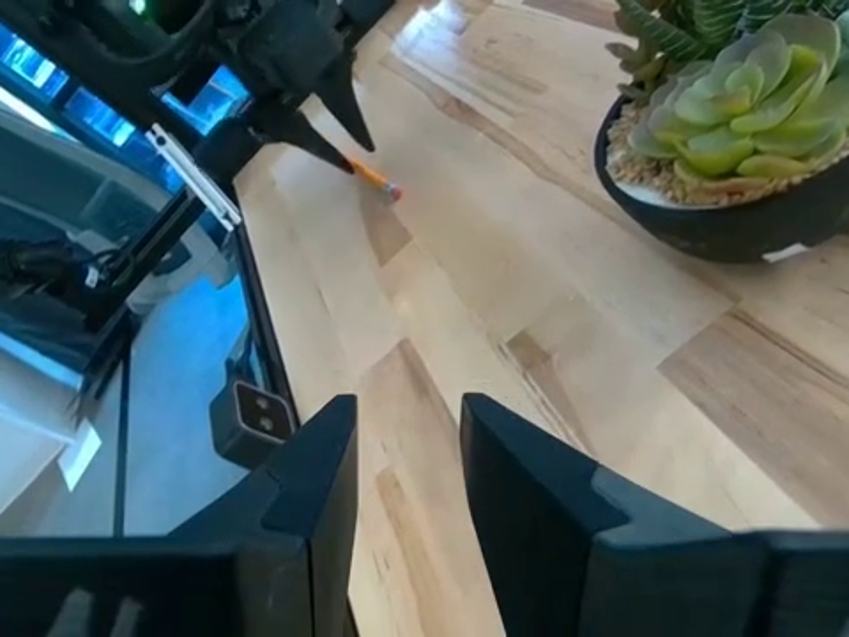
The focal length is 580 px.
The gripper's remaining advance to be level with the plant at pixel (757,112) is 9.5 centimeters.
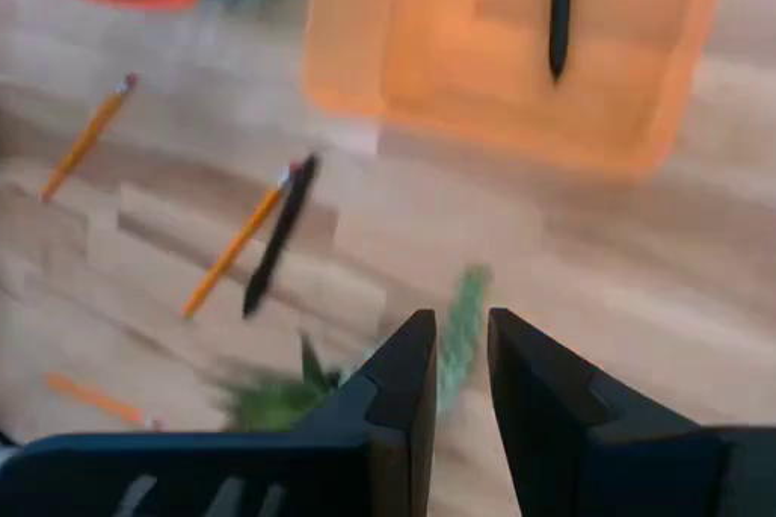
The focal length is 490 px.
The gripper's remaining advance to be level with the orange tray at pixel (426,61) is 22.5 centimeters.
